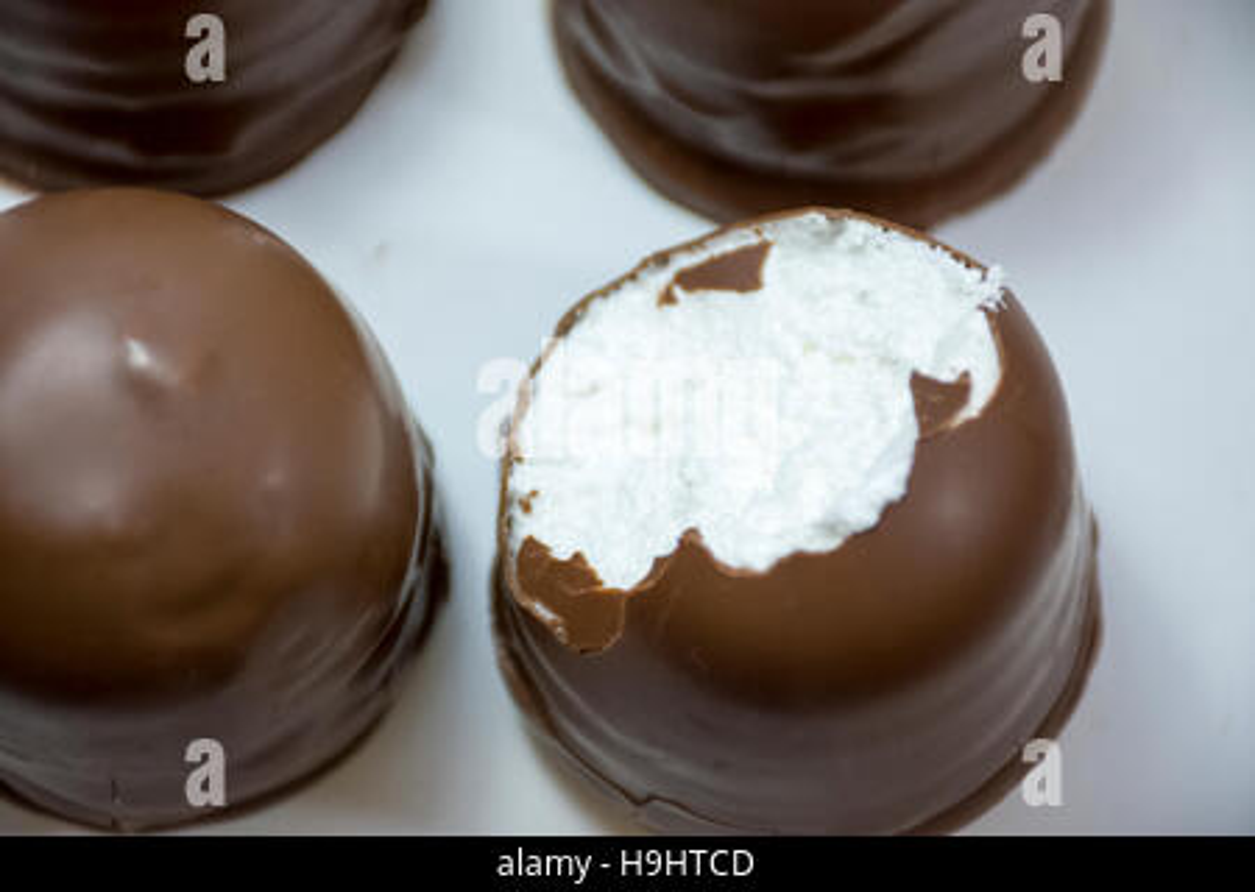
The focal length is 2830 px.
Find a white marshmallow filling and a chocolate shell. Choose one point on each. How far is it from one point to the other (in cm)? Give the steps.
White marshmallow filling: pixel (748, 397), depth ≈ 23.6 cm
Chocolate shell: pixel (829, 636), depth ≈ 22.6 cm
Offset across the image ≈ 2.0 cm
Depth offset = 23.6 − 22.6 = 1.0 cm
Straight-line distance = √(offset across the image² + depth offset²) = √(2.0² + 1.0²) = 2.2 cm
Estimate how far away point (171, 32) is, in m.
0.248
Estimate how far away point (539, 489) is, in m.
0.239
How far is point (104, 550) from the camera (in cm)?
22.3
